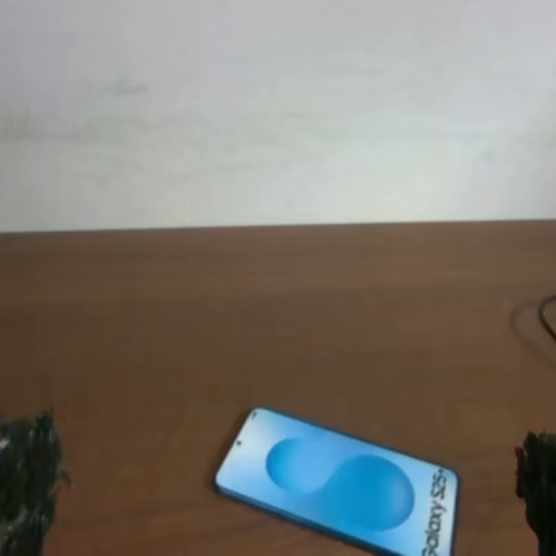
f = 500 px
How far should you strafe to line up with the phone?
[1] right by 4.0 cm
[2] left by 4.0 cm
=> 1
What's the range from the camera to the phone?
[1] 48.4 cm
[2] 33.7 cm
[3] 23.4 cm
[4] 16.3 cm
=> 2
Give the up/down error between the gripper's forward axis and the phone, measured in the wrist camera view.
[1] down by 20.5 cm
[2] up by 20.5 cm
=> 1
